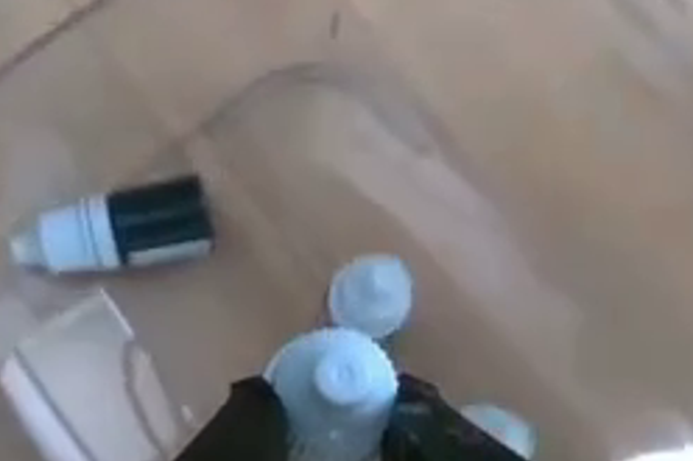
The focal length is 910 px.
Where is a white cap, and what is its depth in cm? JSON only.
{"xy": [370, 286], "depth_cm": 19.1}
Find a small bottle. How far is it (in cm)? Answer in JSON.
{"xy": [141, 227], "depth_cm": 21.7}
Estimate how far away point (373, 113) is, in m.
0.247
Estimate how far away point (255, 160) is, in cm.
24.3
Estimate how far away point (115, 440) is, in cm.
22.6
